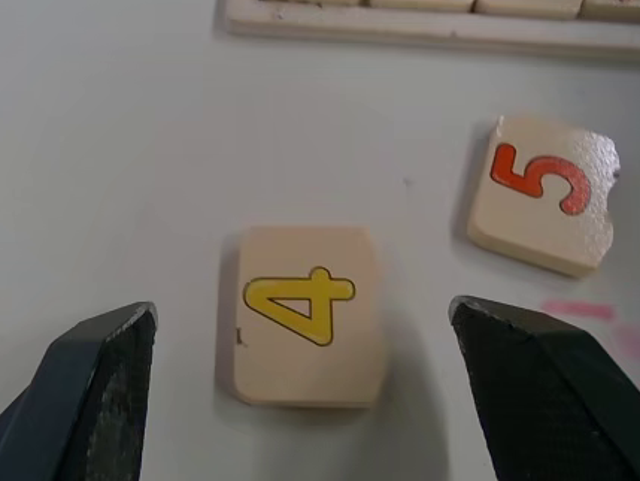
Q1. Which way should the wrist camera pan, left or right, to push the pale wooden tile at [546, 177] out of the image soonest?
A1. Left

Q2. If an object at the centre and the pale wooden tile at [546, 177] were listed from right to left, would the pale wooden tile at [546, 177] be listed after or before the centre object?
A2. Before

